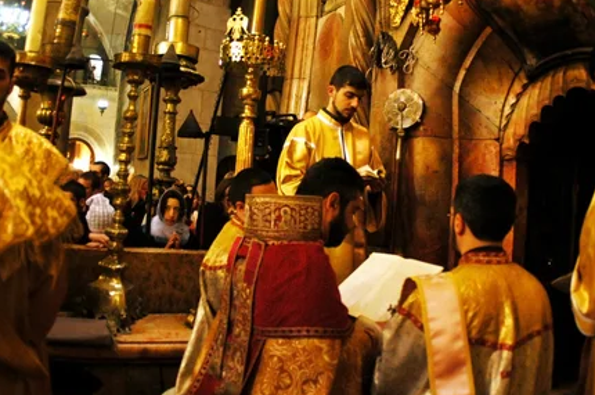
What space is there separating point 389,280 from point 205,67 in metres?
11.4

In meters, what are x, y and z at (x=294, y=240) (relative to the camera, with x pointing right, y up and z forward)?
(-0.01, -0.15, 2.53)

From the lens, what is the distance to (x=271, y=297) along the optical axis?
2479mm

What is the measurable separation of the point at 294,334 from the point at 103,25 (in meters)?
21.6

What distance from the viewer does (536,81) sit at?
6.27 m

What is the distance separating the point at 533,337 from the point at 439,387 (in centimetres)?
38

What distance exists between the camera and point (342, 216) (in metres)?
2.70

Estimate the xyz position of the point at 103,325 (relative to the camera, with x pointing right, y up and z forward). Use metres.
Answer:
(-1.00, -0.66, 3.73)

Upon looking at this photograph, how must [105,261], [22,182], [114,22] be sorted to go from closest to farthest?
[22,182] → [105,261] → [114,22]

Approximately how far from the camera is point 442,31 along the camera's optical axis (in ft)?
21.6

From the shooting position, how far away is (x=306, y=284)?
2.45 meters

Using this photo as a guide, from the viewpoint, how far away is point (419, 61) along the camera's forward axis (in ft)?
22.1

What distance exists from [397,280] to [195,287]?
163cm

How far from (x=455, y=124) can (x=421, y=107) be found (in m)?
0.37

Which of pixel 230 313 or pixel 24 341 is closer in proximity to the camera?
pixel 24 341

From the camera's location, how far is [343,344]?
2520mm

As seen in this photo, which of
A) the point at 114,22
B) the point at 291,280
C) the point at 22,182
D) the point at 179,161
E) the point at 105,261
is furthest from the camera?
the point at 114,22

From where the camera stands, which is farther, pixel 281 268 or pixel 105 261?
pixel 105 261

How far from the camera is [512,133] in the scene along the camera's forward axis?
6402 mm

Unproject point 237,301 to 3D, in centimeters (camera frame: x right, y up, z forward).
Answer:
(-22, -37, 259)

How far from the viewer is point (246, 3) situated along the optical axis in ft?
50.2

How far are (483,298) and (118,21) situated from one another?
21311mm
